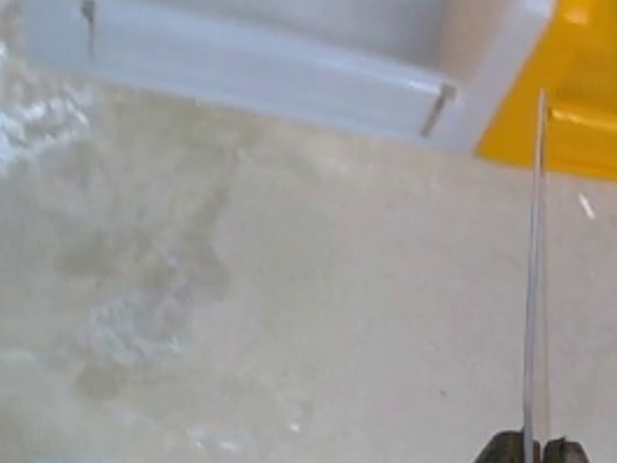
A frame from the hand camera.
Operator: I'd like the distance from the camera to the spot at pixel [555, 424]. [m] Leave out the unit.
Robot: 0.349
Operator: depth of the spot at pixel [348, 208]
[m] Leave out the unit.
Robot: 0.330
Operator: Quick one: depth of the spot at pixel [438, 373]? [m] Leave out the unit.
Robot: 0.342
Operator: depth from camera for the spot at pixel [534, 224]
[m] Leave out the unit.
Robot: 0.333
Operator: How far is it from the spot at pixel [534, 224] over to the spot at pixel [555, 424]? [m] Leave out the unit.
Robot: 0.075
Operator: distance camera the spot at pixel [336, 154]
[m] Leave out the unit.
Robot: 0.327
